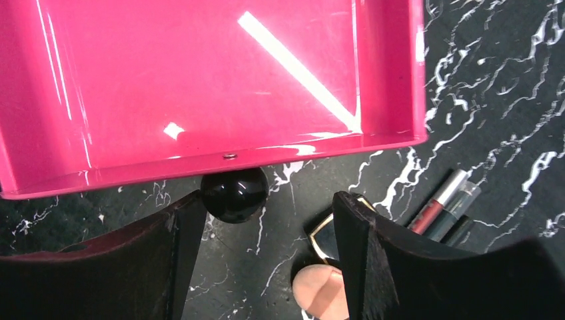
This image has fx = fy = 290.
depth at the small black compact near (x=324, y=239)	27.2 centimeters
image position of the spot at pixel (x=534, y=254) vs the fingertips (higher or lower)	lower
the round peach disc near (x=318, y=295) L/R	right
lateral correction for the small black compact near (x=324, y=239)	right
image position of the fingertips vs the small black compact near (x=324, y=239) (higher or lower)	higher
